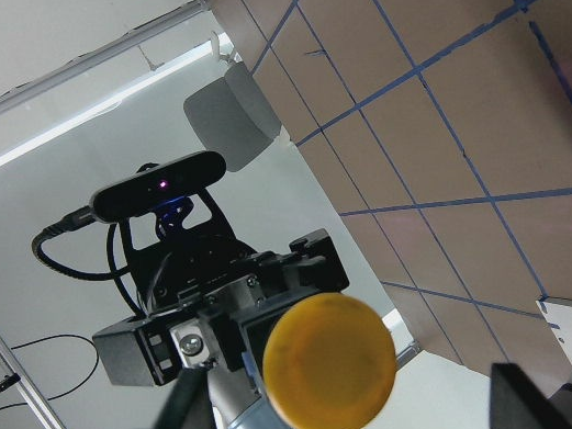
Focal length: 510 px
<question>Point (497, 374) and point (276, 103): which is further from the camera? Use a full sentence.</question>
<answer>Between point (497, 374) and point (276, 103), the one lying at greater depth is point (276, 103).</answer>
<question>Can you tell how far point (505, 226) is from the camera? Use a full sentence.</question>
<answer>Point (505, 226) appears at a camera distance of 82.7 centimeters.</answer>
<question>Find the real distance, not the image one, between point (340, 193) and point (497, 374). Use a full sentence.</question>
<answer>From point (340, 193) to point (497, 374) it is 123.2 centimeters.</answer>
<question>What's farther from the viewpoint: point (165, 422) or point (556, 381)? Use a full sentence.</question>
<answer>Looking at point (165, 422) and point (556, 381), the one further back is point (556, 381).</answer>
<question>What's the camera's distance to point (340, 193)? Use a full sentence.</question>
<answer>From where the picture was taken, point (340, 193) is about 135.7 centimeters away.</answer>
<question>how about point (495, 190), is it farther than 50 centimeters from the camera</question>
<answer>Yes.</answer>
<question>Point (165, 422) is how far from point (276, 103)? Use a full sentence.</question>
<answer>The actual distance between point (276, 103) and point (165, 422) is close to 129.1 centimeters.</answer>
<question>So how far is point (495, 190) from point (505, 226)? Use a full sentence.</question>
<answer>The real-world distance between point (495, 190) and point (505, 226) is approximately 7.5 centimeters.</answer>
